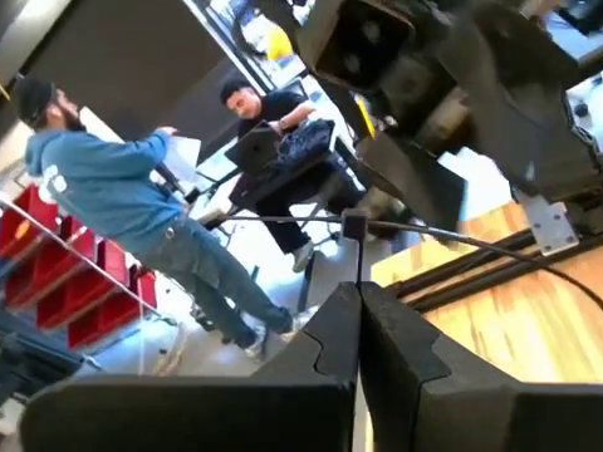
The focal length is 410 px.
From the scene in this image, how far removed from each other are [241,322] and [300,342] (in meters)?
2.400

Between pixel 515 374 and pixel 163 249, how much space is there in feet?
5.586

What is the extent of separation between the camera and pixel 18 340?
3.062m

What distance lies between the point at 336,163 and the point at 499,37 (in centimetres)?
190.3

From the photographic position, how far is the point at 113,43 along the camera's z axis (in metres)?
2.980

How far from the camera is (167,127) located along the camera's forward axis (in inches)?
128.82

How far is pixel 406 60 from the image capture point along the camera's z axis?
20.6 centimetres

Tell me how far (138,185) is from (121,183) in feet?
0.239

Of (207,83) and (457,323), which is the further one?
(207,83)

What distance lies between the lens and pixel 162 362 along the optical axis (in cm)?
310.5

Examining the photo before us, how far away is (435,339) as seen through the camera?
0.069m

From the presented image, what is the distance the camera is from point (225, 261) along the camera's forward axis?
2.074 m

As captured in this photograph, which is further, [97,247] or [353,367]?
[97,247]

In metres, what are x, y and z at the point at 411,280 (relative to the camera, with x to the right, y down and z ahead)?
(0.201, 0.100, 0.733)

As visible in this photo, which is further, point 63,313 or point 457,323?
point 63,313

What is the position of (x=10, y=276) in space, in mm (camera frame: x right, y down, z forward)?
(-2355, 413, 3381)

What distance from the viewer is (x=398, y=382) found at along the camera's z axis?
0.066 metres
